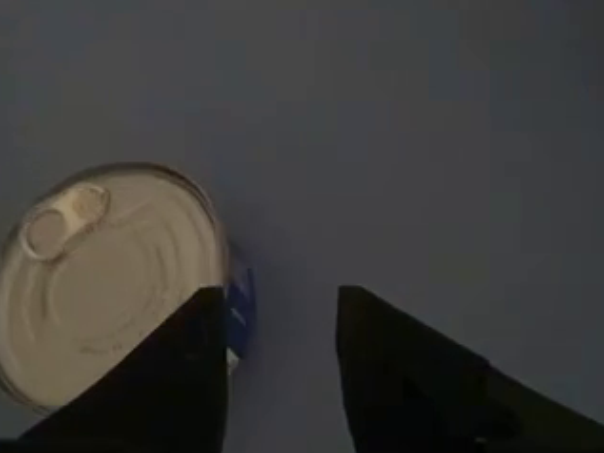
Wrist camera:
Q1. What's the 3D distance the spot at pixel <465, 25> to the spot at pixel <75, 389> (centimetres)? No need to be exact. Reply in plain English.
A1. About 19 centimeters.

Q2. Distance of the spot at pixel <80, 349> from the lens (centimetres)? No need to be exact. Reply in plain English.
A2. Estimated at 17 centimeters.

Q3. So how much further back is the spot at pixel <90, 37> than the spot at pixel <75, 389>, then (centimetres)? No need to be exact. Reply in plain English.
A3. The spot at pixel <90, 37> is farther by 12 centimeters.

